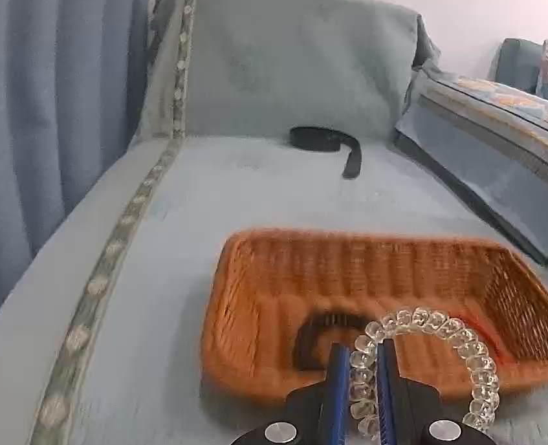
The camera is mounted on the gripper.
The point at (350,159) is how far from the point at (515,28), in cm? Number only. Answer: 100.1
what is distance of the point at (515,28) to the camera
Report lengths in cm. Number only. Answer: 120.3
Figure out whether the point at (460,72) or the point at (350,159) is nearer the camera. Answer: point at (350,159)
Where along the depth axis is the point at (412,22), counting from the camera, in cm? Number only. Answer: 109.5
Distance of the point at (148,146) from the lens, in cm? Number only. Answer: 99.1
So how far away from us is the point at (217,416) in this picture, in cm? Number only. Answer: 26.4
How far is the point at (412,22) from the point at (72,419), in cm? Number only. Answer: 128.7
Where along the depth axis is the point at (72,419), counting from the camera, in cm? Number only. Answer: 25.2
